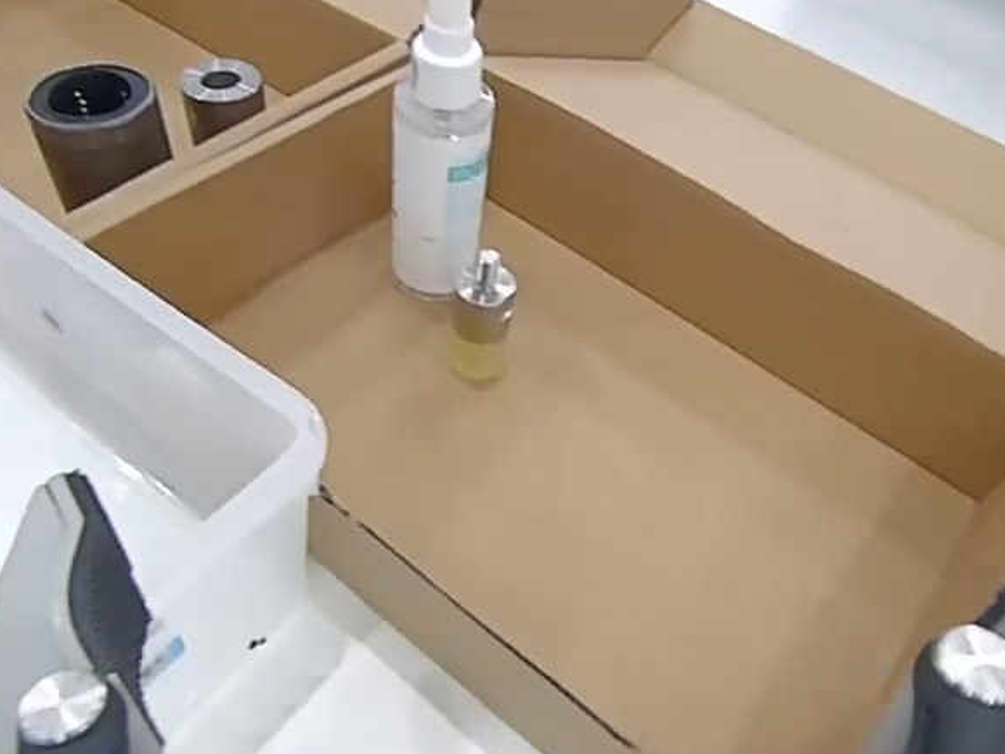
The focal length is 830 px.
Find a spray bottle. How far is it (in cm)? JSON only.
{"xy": [444, 148], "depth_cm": 32.3}
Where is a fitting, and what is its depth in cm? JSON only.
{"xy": [480, 321], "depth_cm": 33.8}
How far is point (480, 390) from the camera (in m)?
0.36
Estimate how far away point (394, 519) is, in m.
0.31
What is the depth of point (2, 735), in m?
0.08
